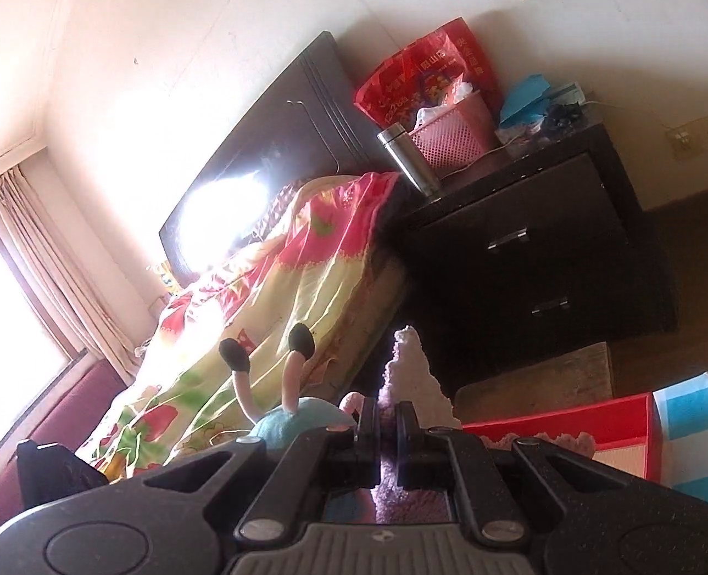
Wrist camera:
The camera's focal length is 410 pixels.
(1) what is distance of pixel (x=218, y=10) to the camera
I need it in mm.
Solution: 1192 mm, roughly.
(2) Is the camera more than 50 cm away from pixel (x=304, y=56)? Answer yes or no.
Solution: Yes.
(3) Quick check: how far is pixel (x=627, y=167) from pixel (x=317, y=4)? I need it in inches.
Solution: ~39.8 in
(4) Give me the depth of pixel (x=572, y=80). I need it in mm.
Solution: 836 mm.
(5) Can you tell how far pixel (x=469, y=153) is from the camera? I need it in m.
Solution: The depth is 0.893 m.
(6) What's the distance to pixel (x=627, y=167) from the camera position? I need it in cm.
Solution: Pixel (x=627, y=167) sits about 87.6 cm away.
